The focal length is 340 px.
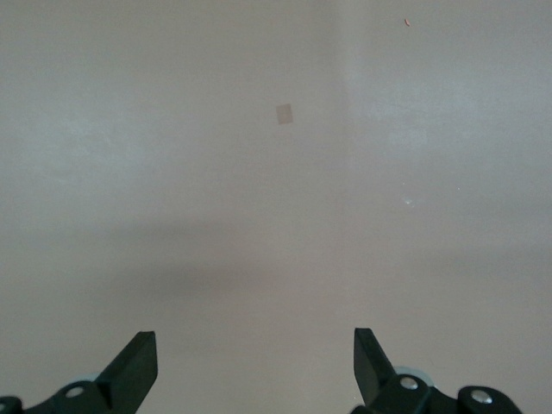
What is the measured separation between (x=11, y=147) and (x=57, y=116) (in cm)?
9.7

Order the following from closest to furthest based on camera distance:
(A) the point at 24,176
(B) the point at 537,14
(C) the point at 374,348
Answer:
(C) the point at 374,348 → (B) the point at 537,14 → (A) the point at 24,176

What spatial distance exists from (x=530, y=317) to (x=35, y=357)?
0.88m

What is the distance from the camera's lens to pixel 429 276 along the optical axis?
0.56 m

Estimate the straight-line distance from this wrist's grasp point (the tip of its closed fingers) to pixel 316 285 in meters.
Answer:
0.41

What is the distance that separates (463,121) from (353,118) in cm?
17.2

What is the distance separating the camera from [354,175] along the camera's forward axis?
53.8cm

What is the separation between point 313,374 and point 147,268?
345mm

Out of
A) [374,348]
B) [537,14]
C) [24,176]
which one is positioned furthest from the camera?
[24,176]

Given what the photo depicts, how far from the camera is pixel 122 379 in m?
0.12

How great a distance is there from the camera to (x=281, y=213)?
0.55m

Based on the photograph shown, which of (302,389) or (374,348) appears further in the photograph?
(302,389)

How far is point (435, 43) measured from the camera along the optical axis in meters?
0.50

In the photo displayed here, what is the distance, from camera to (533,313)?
0.56 m

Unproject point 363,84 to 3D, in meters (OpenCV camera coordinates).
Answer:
(0.132, -0.197, 0.517)

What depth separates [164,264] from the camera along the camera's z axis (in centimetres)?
57.4

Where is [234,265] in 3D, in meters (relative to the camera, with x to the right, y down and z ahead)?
(-0.076, 0.092, 0.568)

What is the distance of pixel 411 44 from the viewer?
0.51m

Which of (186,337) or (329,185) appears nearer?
(329,185)

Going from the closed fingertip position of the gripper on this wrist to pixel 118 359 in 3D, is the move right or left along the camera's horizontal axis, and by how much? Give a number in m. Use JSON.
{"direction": "left", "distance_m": 0.049}

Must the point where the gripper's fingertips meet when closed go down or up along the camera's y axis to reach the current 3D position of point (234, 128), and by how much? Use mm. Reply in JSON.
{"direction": "up", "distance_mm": 195}

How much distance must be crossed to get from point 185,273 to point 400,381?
51.2 cm

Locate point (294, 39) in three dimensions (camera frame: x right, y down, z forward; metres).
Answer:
(0.024, -0.264, 0.512)

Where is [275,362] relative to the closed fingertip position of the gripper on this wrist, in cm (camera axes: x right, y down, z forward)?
(0.5, 20.7, 42.6)

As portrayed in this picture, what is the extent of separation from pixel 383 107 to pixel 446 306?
1.140 ft

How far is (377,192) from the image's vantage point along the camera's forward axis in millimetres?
540

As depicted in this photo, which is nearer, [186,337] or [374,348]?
[374,348]
